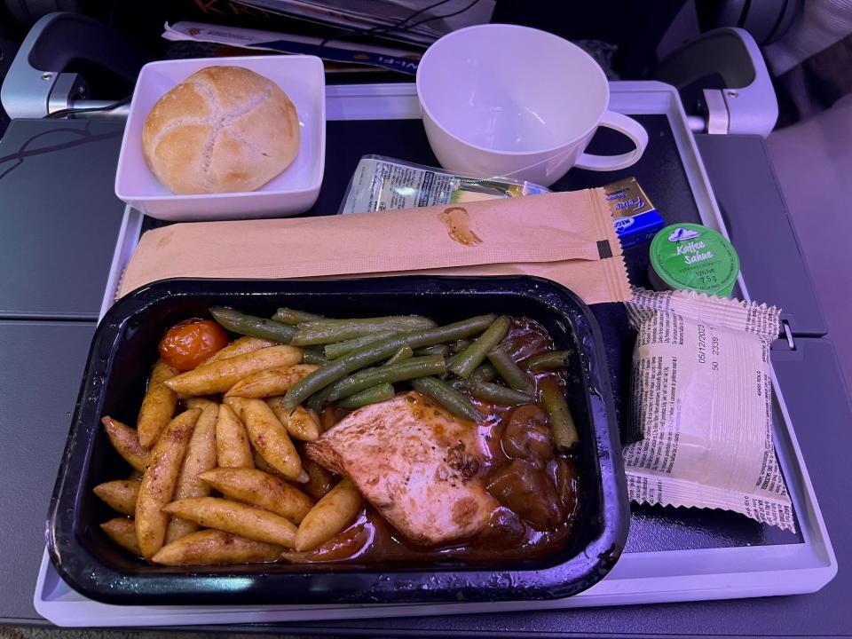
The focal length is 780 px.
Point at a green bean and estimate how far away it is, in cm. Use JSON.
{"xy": [381, 354], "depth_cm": 28.5}
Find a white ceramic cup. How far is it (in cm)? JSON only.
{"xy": [516, 106], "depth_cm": 37.3}
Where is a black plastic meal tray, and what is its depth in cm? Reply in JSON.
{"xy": [332, 582], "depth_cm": 24.1}
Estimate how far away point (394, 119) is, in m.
0.381
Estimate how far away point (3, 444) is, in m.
0.307
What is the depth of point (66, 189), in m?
0.366
